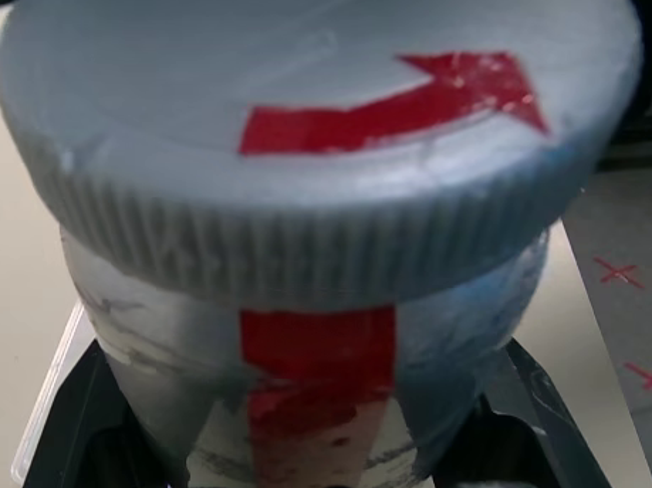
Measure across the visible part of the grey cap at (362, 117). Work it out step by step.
True size ≈ 5.6 cm
Edge pixels: (6, 117), (618, 117)
Size in the image = 618 - 6 = 612 px
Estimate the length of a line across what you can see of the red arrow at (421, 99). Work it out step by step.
True size ≈ 2.4 cm
Edge pixels: (251, 116), (531, 89)
Size in the image = √((531 - 251)² + (116 - 89)²) = 281 px
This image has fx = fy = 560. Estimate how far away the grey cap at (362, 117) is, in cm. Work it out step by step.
Depth = focal length · true size / size in the image = 560 · 5.6 / 612 = 5.1 cm
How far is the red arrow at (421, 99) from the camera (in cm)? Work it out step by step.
Depth = focal length · true size / size in the image = 560 · 2.4 / 281 = 4.8 cm
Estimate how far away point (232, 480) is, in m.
0.079
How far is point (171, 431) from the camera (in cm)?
7.6
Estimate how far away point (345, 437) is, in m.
0.069
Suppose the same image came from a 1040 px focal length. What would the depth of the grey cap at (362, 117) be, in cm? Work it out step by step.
Depth = focal length · true size / size in the image = 1040 · 5.6 / 612 = 9.5 cm
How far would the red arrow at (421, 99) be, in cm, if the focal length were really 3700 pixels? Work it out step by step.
Depth = focal length · true size / size in the image = 3700 · 2.4 / 281 = 31.6 cm
